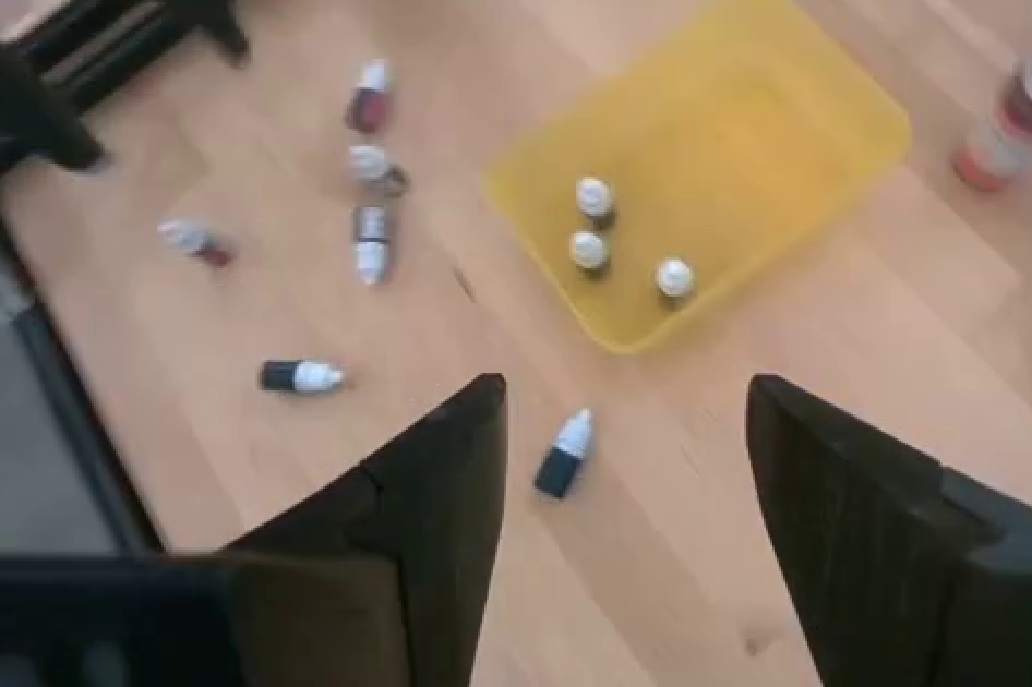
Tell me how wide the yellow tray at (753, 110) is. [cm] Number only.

15.1

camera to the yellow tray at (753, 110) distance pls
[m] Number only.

0.422

